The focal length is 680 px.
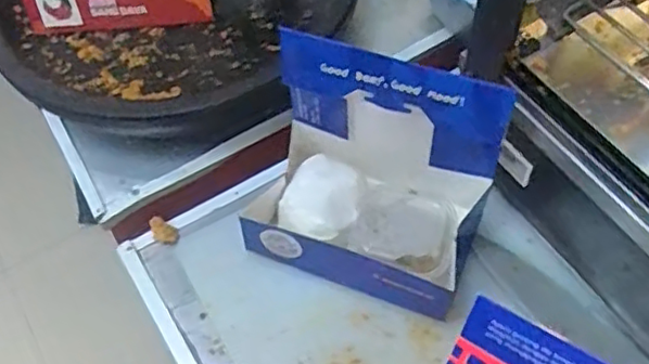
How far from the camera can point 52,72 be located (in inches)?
25.13

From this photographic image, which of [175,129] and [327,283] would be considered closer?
[327,283]

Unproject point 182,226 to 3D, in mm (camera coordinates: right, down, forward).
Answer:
(-125, 40, 602)

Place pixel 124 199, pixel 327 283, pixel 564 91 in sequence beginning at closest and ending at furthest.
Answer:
pixel 564 91, pixel 327 283, pixel 124 199

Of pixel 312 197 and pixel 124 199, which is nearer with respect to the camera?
pixel 312 197

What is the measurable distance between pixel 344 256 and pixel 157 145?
22.0 centimetres

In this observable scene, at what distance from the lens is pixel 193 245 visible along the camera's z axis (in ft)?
1.938

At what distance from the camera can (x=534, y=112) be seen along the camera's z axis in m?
0.499

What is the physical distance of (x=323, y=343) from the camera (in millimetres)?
530

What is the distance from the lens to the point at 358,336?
1.739 ft

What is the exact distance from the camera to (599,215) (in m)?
0.518

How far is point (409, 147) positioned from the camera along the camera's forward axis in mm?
570

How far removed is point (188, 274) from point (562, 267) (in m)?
0.311

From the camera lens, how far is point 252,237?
0.548 m

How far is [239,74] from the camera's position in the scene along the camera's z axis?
24.70 inches

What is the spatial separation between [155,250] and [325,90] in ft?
0.664

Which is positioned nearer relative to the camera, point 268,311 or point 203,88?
point 268,311

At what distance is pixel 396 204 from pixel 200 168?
0.635 feet

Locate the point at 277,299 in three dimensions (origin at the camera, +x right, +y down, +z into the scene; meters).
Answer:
(-0.038, 0.095, 0.550)

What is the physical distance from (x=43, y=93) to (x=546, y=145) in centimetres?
43.0

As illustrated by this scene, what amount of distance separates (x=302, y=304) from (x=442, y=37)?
0.328m

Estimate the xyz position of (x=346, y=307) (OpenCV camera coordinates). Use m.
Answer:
(0.018, 0.099, 0.535)

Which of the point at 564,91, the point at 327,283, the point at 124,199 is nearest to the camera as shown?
the point at 564,91
